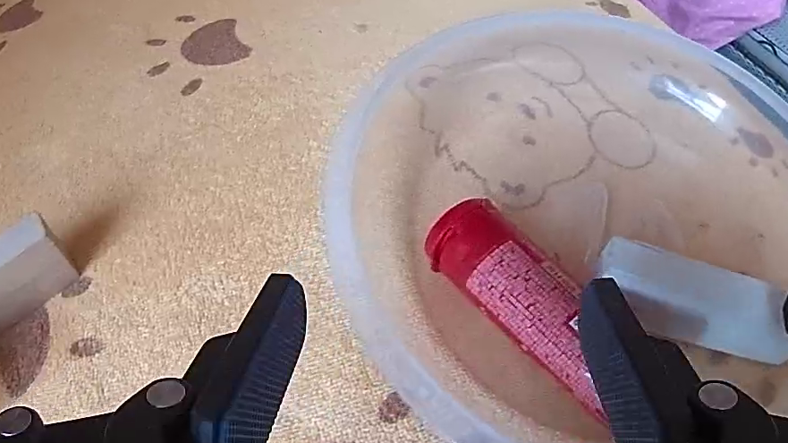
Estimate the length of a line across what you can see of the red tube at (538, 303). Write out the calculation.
Actual size: about 2.6 cm
Endpoints: (508, 337), (565, 275)
Apparent size = sqrt((565 - 508)^2 + (337 - 275)^2) = 84 px
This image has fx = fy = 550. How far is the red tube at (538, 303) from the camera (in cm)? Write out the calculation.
Depth = focal length * actual size / apparent size = 550 * 2.6 / 84 = 17.0 cm
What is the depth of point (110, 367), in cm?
15.4
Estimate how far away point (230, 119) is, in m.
0.24
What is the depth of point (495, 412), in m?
0.16
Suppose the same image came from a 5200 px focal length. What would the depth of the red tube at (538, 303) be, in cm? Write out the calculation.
Depth = focal length * actual size / apparent size = 5200 * 2.6 / 84 = 161.0 cm
